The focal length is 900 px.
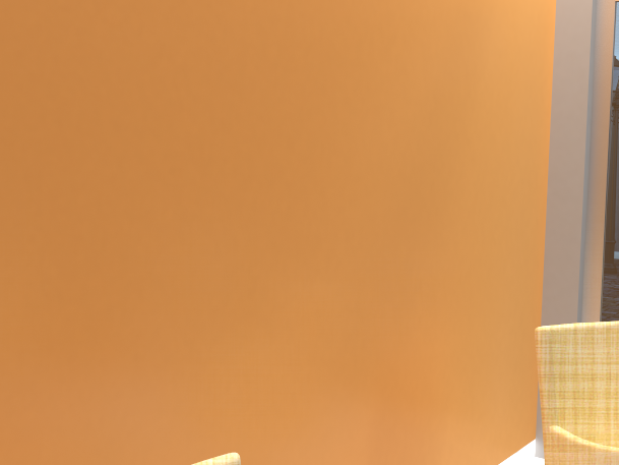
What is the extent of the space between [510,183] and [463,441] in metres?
1.26

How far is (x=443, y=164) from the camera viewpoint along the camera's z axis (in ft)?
12.4

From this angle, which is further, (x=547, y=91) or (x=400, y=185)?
(x=547, y=91)

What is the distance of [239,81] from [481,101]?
176 cm

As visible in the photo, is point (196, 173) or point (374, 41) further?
point (374, 41)

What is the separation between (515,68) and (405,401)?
1771mm

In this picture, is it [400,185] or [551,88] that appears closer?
[400,185]

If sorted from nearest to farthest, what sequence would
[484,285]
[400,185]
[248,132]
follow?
[248,132] < [400,185] < [484,285]

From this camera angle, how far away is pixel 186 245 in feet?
8.13

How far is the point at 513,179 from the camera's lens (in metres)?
4.45

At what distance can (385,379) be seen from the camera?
3488 millimetres

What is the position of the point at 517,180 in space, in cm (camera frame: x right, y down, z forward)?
(105, -26, 450)

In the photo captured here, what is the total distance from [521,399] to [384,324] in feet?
5.42

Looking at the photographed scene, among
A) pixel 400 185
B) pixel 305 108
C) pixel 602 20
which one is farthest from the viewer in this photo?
pixel 602 20

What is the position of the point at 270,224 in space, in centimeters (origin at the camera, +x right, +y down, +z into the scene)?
(-12, -3, 279)

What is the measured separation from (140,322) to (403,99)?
153 centimetres

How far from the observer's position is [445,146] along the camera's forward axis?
3.78 metres

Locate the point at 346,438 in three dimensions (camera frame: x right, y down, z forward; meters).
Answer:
(0.13, 0.73, 3.27)

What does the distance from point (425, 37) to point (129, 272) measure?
69.9 inches

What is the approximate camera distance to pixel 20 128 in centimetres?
200

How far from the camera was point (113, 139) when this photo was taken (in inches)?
87.5

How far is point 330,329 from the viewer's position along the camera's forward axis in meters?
3.13

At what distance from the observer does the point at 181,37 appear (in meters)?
2.39
